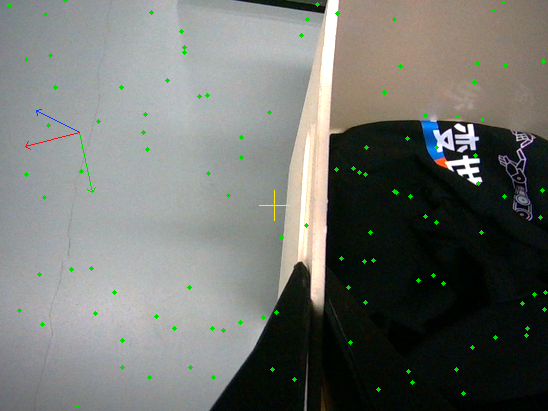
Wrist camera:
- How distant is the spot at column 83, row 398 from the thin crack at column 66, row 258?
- Approx. 0.128 meters.
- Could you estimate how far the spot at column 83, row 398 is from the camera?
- Approx. 0.304 meters.
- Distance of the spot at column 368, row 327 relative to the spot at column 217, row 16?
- Approx. 0.407 meters.
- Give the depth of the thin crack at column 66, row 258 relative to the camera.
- Approx. 0.328 meters.
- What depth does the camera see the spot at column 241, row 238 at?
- Approx. 0.339 meters.
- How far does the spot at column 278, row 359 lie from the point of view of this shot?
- Approx. 0.063 meters.
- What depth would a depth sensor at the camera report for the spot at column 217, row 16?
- Approx. 0.385 meters.
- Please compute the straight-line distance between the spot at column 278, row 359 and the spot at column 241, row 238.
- Approx. 0.277 meters.
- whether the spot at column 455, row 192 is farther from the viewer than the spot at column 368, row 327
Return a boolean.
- True
